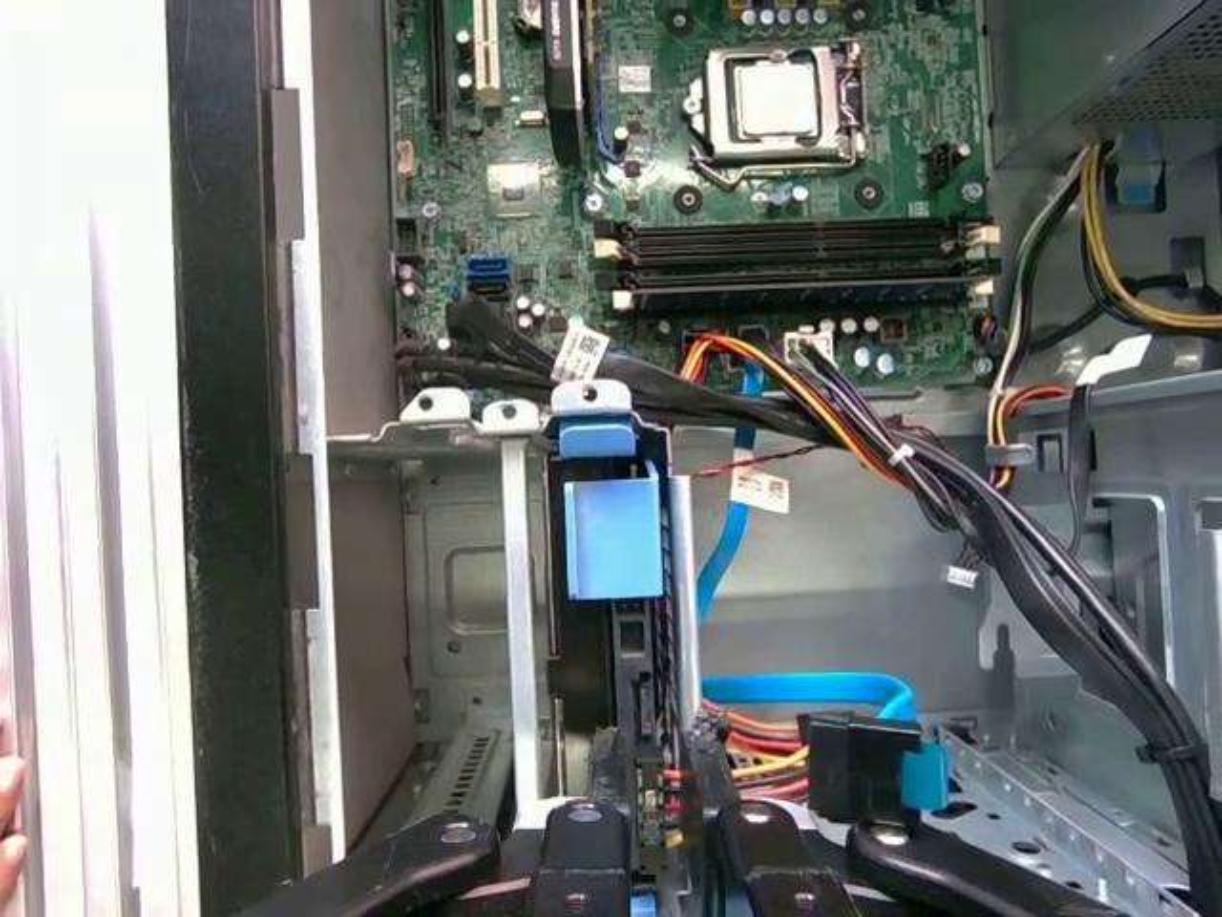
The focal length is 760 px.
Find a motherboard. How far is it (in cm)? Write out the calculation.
Position in the image: (655, 172)
Edges: (396, 194), (986, 194)
Apparent span = 986 - 396 = 590 px
Actual span ≈ 24.2 cm
Distance from the camera = focal length * actual span / apparent span = 760 * 24.2 / 590 = 31.2 cm
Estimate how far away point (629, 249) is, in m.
0.298
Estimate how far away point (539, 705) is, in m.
0.171
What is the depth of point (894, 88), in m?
0.311
